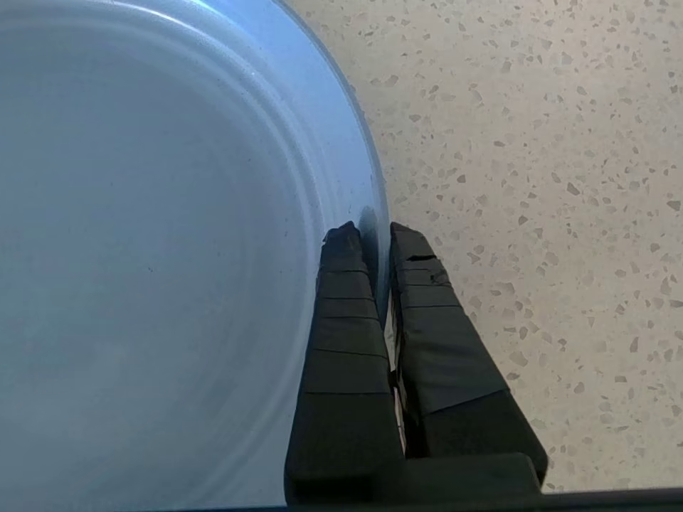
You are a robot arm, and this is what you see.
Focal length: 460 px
From the lens, the plate @ <100, 269> is about 16.0 cm away.
The depth of the surface at <108, 193> is 16.3 cm.
Measured point to point, the surface at <431, 76> and the plate @ <100, 269> are 13.2 cm apart.
The depth of the surface at <280, 311> is 15.1 cm.
The distance from the camera to the surface at <178, 69> is 16.7 cm.
The surface at <208, 217> appears at a camera distance of 16.2 cm.
